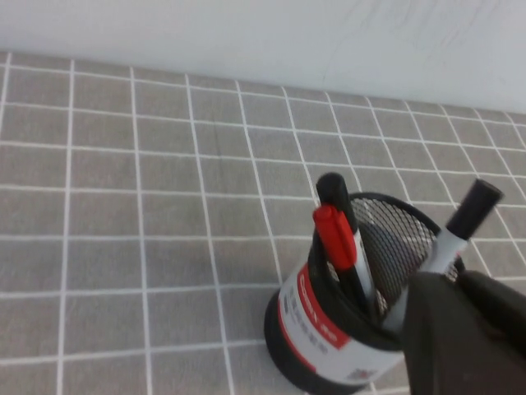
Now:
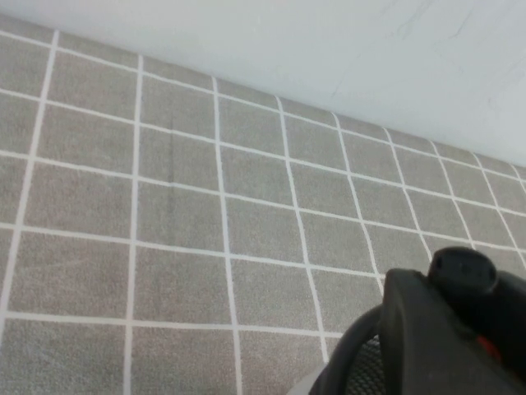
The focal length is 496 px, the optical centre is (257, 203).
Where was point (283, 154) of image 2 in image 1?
[290, 127]
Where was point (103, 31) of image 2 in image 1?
[159, 62]
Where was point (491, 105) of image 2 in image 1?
[446, 67]
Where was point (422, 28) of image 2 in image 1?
[379, 22]
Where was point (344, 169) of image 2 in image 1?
[336, 131]
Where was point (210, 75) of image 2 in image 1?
[234, 79]
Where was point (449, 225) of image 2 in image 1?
[419, 162]
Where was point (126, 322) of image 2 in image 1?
[208, 238]
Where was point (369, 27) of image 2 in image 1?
[341, 28]
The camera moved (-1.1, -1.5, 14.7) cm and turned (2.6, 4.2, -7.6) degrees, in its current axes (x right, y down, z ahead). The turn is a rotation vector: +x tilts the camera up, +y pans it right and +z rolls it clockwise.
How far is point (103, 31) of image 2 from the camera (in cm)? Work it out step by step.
In image 1: (159, 62)
Lens distortion: small
Without the rotation = (159, 62) rotated by (-2.6, -4.2, 7.6) degrees = (140, 70)
Parallax in y = 70 - 31 = 39 px
Pixels from centre = 70 - 203 = -133 px
Depth = (focal length · move down - pixels from centre · move ahead) / parallax = (496 · (-1.5) - (-133) · 14.7) / 39 = (-744 - (-1955.1)) / 39 = 1211.1 / 39 = 31.1 cm
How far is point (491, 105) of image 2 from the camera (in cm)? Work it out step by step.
In image 1: (446, 67)
Lens distortion: small
Without the rotation = (446, 67) rotated by (-2.6, -4.2, 7.6) degrees = (418, 117)
Parallax in x = 418 - 491 = -73 px
Pixels from centre = 418 - 257 = 161 px
Depth = (focal length · move right - pixels from centre · move ahead) / parallax = (496 · (-1.1) - 161 · 14.7) / (-73) = (-545.6 - 2366.7) / (-73) = -2912.3 / (-73) = 39.9 cm
